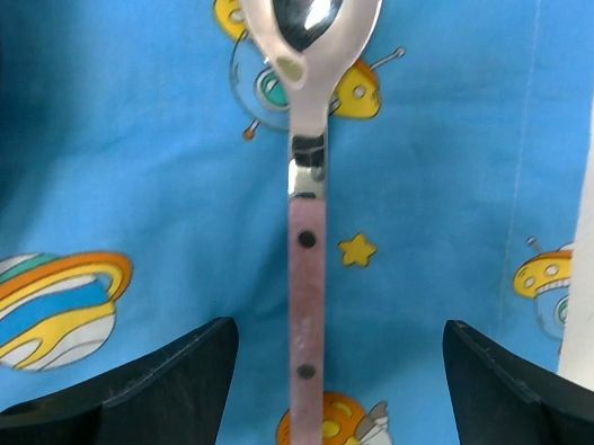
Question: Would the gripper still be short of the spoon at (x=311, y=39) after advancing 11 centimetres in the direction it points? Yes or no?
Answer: no

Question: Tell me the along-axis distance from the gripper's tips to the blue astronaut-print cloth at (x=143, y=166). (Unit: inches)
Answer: 0.9 inches

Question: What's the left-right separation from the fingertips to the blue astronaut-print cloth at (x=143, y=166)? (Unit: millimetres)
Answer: left: 56 millimetres

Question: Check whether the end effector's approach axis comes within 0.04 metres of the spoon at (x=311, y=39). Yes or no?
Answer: no

